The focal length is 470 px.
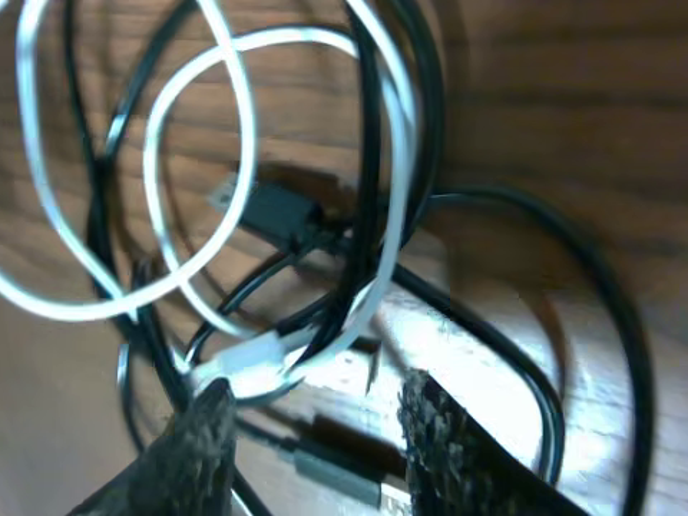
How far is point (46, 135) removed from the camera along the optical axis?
165mm

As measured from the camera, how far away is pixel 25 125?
0.549 feet

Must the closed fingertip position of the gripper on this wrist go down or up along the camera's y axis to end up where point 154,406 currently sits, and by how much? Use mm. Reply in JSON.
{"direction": "down", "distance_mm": 23}

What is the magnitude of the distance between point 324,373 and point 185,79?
3.76 inches

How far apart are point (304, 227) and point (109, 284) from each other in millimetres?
91

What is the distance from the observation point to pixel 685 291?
9.7 cm

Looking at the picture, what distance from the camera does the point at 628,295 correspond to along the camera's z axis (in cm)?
10.1

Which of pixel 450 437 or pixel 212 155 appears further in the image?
pixel 212 155

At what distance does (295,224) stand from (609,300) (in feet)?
0.234

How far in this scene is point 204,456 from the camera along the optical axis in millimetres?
66

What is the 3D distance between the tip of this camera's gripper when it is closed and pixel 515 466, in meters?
0.045

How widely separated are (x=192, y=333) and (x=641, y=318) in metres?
0.127

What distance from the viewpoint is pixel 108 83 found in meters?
0.146

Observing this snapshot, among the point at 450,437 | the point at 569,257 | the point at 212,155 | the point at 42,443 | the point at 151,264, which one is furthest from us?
the point at 42,443

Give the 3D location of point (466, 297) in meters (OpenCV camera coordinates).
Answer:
(0.029, 0.010, 0.115)

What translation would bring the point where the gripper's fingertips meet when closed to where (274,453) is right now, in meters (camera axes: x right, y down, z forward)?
(-0.016, 0.031, 0.059)

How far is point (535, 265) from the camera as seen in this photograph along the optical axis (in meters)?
0.107

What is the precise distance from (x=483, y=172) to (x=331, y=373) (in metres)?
0.070

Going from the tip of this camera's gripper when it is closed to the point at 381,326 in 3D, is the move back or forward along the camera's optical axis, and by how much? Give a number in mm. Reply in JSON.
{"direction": "forward", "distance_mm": 32}

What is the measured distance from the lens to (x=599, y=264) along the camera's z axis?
0.102 meters

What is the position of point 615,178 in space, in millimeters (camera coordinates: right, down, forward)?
(54, -16, 97)

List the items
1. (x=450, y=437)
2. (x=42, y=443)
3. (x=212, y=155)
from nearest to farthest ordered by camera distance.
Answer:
(x=450, y=437) → (x=212, y=155) → (x=42, y=443)

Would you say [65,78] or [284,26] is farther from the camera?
[65,78]

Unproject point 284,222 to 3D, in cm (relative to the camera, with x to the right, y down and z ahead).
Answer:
(-1.5, -0.9, 11.6)

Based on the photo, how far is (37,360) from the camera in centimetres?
20.2

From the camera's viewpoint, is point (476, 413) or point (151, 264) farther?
point (151, 264)
